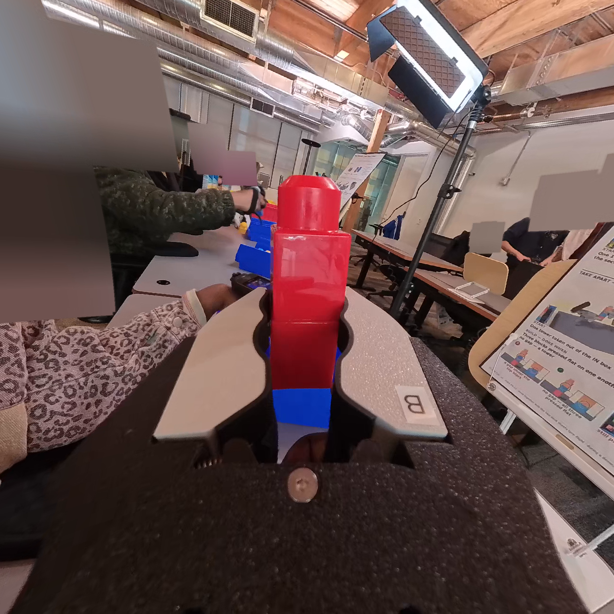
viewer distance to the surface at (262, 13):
3.5 m
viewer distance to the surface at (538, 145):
4.2 m
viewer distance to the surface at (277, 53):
3.7 m
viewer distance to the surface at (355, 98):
4.3 m
